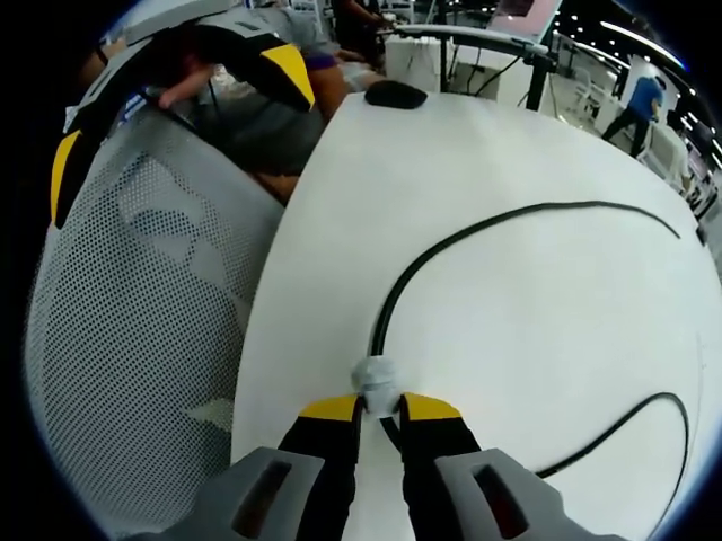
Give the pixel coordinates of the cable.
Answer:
(451, 241)

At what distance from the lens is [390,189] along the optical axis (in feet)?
0.67

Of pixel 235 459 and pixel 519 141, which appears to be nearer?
pixel 235 459

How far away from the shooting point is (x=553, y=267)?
15.3 centimetres

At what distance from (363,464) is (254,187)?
25.5cm

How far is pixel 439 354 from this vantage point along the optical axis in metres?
0.13

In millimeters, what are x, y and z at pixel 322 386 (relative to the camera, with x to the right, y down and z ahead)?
(-30, 64, 131)

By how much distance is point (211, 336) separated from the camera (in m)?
0.16

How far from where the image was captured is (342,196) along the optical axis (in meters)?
0.20

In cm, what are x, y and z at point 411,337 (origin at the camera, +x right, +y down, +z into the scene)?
(2.4, 3.5, 14.1)

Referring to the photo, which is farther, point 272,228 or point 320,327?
point 272,228

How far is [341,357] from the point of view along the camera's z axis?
0.14 meters

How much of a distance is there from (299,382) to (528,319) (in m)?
0.16

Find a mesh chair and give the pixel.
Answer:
[137,339]

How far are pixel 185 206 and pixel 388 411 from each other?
212 mm

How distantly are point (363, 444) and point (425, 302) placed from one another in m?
0.10

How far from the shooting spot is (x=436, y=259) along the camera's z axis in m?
0.17

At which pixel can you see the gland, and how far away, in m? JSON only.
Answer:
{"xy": [378, 378], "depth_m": 0.112}

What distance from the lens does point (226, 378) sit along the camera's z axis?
0.16 meters

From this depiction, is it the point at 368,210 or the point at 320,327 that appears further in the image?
the point at 368,210
